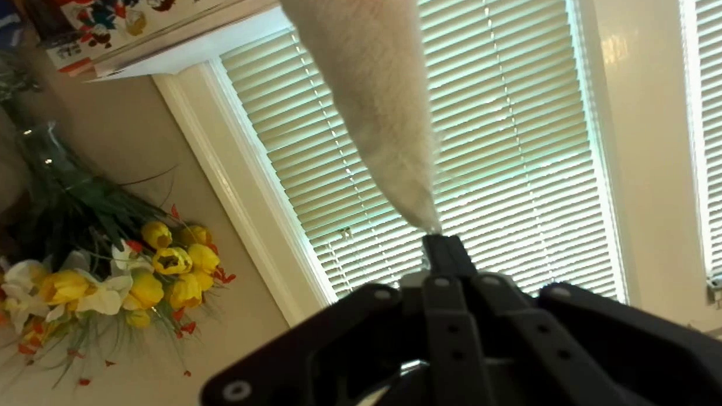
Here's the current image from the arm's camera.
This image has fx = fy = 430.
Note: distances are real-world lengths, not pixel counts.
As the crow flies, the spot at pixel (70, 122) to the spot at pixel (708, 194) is 118 cm.
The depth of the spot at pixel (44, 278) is 63 cm.
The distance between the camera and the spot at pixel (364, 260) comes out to 88 cm.
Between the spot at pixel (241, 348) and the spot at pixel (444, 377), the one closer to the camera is the spot at pixel (444, 377).
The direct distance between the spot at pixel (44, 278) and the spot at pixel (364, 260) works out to 53 cm.
